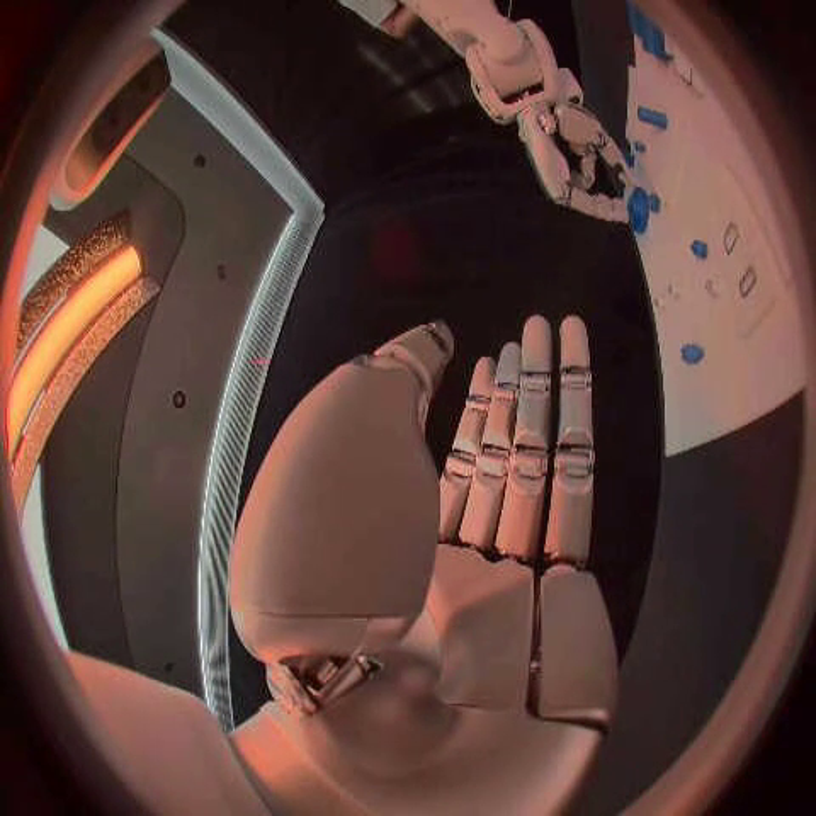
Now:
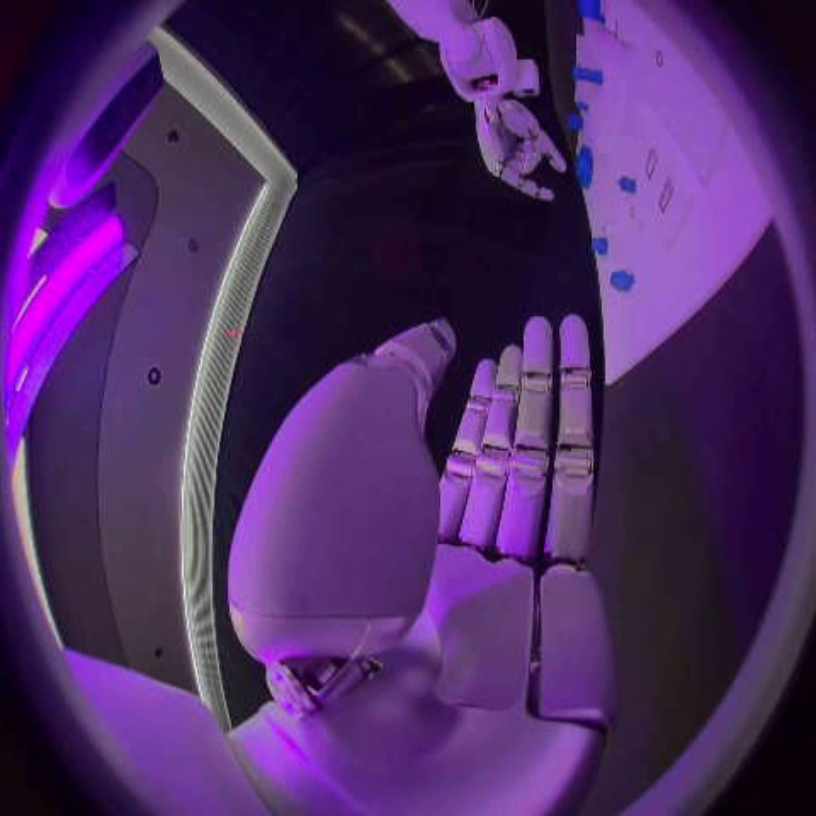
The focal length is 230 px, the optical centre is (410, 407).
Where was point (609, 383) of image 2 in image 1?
[669, 454]
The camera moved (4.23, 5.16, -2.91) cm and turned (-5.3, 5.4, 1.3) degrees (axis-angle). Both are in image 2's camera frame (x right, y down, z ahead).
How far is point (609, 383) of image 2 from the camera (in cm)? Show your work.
Match in image 1: (669, 454)
Lens distortion: too large to triangulate
Depth ~ 24.8 cm
